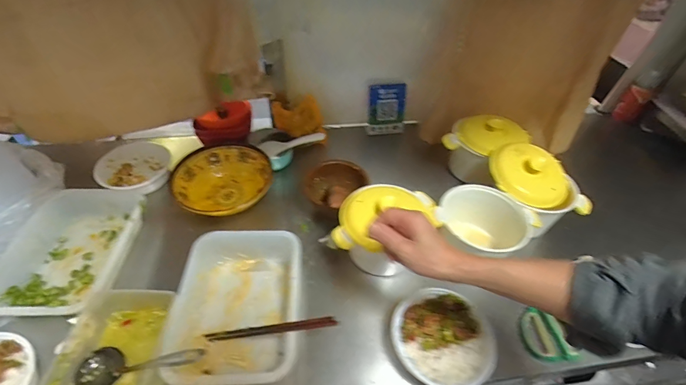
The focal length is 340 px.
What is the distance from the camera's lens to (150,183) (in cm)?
85.9

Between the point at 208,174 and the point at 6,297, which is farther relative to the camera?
the point at 208,174

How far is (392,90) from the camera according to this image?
100.5 centimetres

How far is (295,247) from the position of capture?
0.686 meters

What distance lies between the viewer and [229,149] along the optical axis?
0.871 metres

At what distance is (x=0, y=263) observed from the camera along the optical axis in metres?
0.663

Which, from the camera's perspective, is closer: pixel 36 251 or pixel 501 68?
pixel 36 251

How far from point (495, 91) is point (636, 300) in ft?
2.686

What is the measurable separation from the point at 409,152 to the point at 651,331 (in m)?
0.758

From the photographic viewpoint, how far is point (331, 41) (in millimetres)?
1125

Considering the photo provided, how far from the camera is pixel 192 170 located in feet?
2.738

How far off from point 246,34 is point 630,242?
1337 mm

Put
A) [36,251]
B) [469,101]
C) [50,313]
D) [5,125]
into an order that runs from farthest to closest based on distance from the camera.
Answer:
[469,101] > [5,125] > [36,251] > [50,313]

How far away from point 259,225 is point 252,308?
0.803 ft

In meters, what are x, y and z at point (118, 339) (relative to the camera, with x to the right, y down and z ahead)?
(-0.397, 0.261, 0.610)

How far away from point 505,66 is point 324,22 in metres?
0.564

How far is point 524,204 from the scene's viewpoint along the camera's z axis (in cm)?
72.0

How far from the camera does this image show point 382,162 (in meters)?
1.087

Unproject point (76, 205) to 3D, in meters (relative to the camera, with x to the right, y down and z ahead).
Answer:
(-0.586, 0.029, 0.757)

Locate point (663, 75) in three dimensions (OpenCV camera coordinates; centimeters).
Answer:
(95.2, -34.8, 102.1)

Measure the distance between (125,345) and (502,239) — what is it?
784mm

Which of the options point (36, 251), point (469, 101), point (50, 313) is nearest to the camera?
point (50, 313)

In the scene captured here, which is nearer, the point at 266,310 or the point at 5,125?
the point at 266,310
